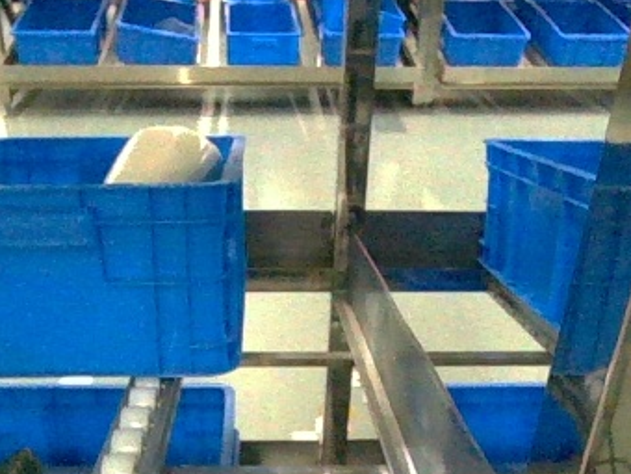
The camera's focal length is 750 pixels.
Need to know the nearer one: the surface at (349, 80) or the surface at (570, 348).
The surface at (570, 348).
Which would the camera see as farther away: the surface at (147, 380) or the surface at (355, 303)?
The surface at (355, 303).
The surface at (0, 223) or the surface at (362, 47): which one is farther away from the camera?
The surface at (362, 47).
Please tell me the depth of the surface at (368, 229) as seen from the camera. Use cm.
100.1 centimetres.
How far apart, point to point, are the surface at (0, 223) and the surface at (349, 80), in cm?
48.9 centimetres.
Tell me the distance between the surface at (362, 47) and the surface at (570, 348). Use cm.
71.4 centimetres.
